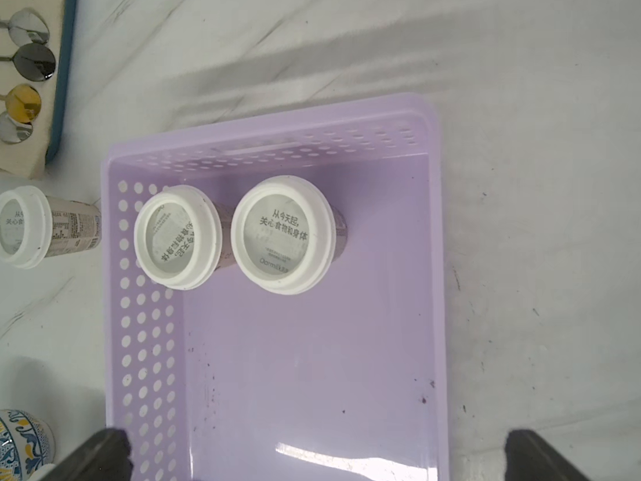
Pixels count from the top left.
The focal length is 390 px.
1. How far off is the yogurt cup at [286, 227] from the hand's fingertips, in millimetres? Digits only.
162
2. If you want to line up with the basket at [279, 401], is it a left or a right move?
left
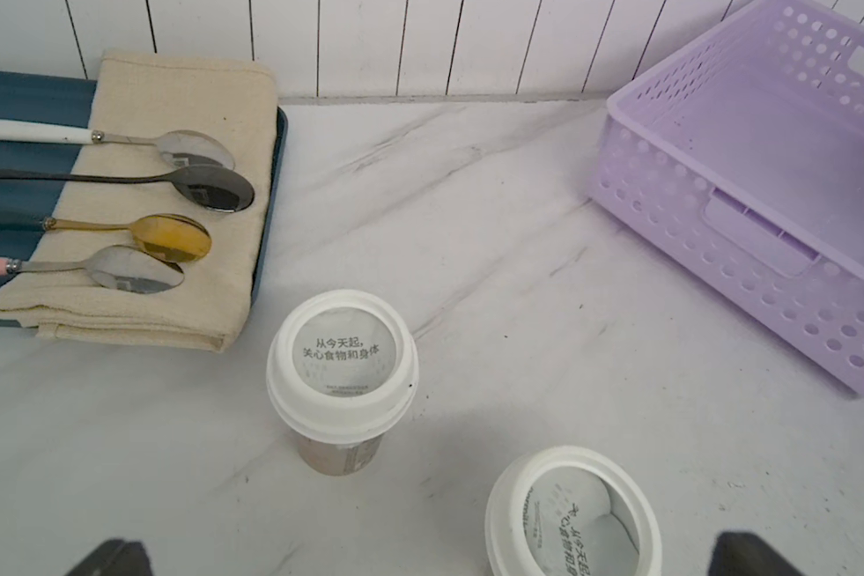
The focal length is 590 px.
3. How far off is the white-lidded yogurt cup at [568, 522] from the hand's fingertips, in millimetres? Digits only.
175
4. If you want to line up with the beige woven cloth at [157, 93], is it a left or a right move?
left
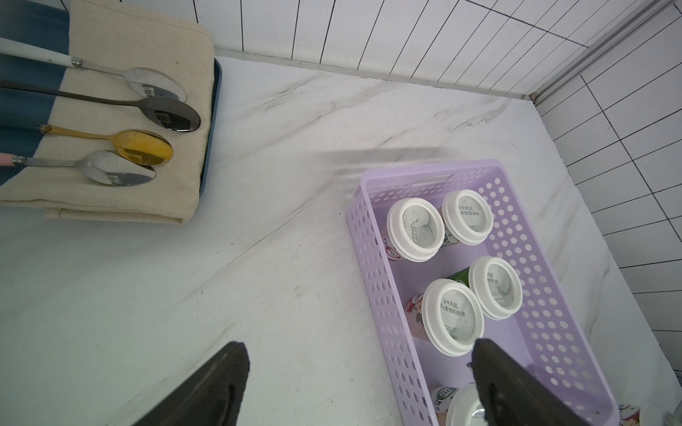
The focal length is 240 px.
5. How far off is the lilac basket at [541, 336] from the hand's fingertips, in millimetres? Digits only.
392
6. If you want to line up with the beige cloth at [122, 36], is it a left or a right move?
left
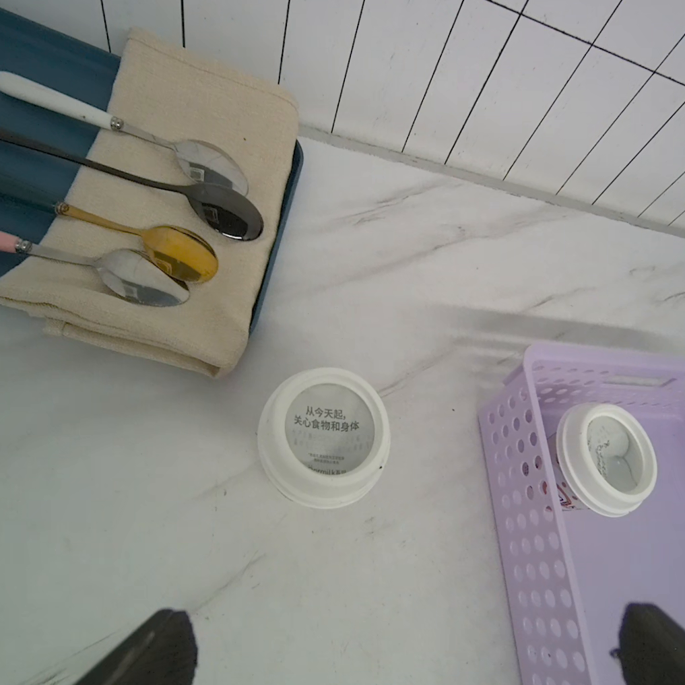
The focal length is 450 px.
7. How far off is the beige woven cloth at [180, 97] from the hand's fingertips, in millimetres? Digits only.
396
